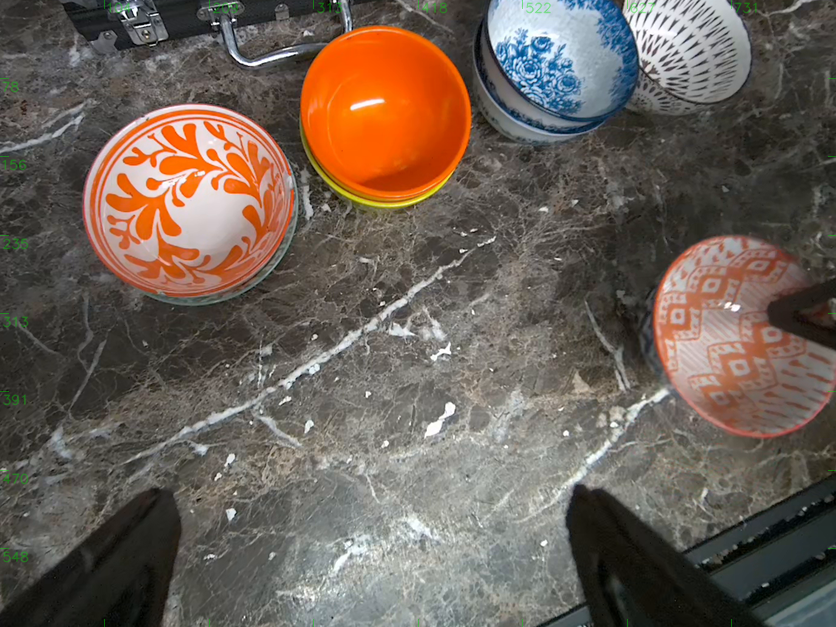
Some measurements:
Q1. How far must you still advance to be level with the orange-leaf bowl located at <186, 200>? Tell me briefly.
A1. Looks like 20.4 cm.

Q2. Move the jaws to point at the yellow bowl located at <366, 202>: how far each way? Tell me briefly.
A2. Just 0.4 cm to the left and 0.9 cm up.

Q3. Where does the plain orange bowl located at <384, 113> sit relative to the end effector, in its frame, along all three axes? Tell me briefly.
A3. 0.9 cm to the right, 5.2 cm up and 25.6 cm forward to get there.

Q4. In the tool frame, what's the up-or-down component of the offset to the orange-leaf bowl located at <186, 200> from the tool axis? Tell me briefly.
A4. Just 0.7 cm up.

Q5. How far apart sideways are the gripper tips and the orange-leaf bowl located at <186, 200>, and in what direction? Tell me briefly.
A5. From here, 12.4 cm to the left.

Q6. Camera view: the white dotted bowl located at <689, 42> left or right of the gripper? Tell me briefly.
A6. Right for the white dotted bowl located at <689, 42>.

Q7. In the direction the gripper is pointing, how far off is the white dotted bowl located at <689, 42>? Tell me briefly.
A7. Roughly 33.3 cm ahead of the tips.

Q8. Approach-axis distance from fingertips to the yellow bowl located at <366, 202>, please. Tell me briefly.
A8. Estimated 19.2 cm.

